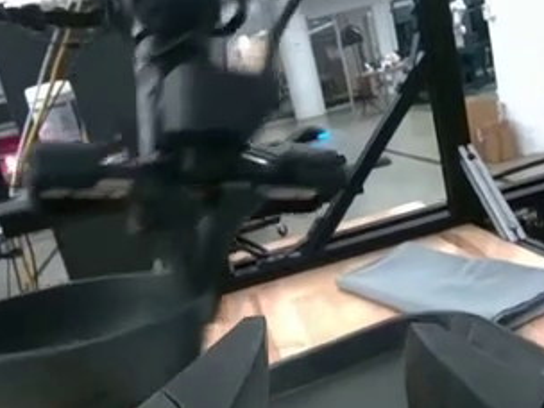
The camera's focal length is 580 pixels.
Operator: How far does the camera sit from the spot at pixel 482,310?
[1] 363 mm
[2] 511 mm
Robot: 2
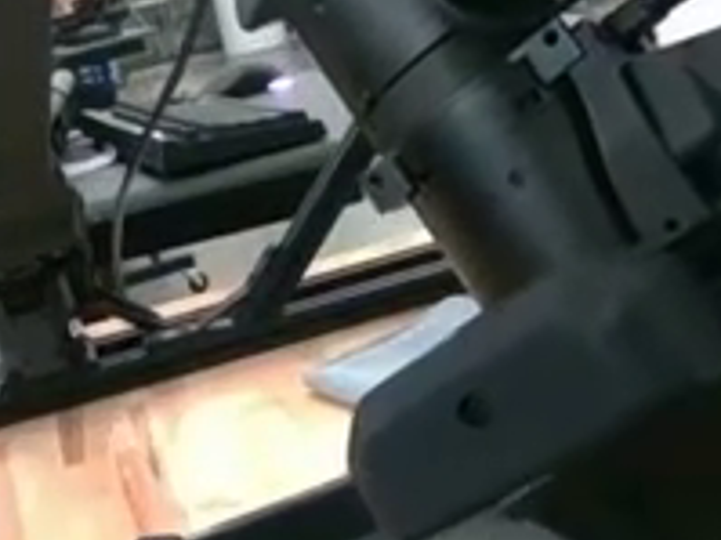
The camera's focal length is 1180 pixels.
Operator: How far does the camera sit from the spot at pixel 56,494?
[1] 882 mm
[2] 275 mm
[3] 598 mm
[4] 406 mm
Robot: 3
